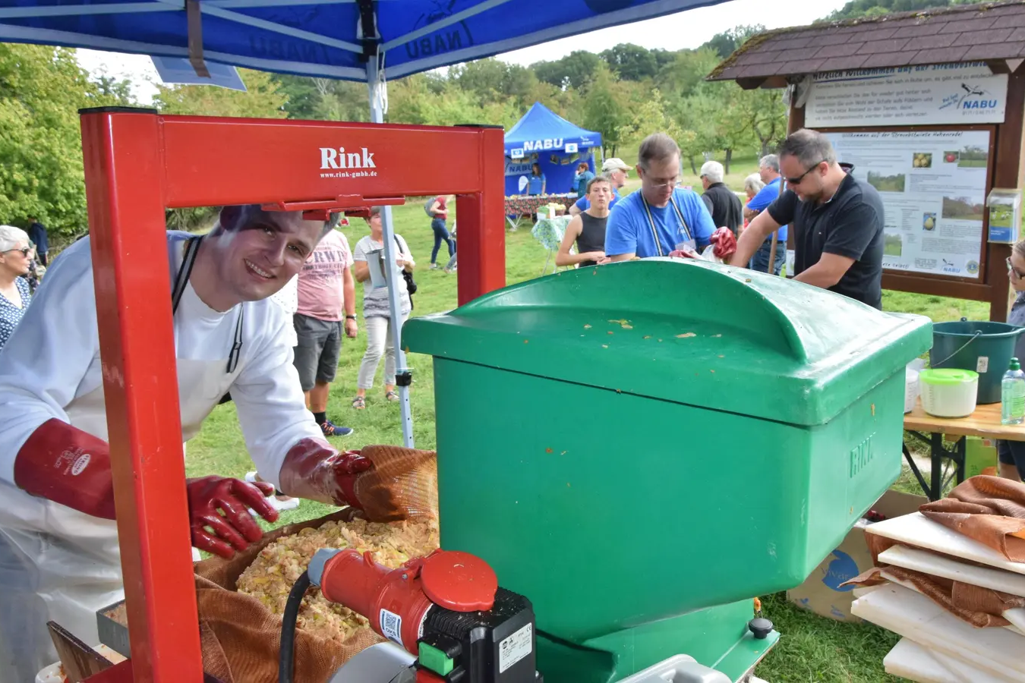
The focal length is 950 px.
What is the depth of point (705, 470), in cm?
115.1
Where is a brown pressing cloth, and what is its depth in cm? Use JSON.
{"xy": [997, 602], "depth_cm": 185.8}
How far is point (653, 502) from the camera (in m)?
1.193
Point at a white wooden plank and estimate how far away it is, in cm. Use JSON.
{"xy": [991, 558], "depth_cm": 187.2}
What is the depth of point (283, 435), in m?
2.019
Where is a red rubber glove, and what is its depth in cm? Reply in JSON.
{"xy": [93, 491], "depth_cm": 142.5}
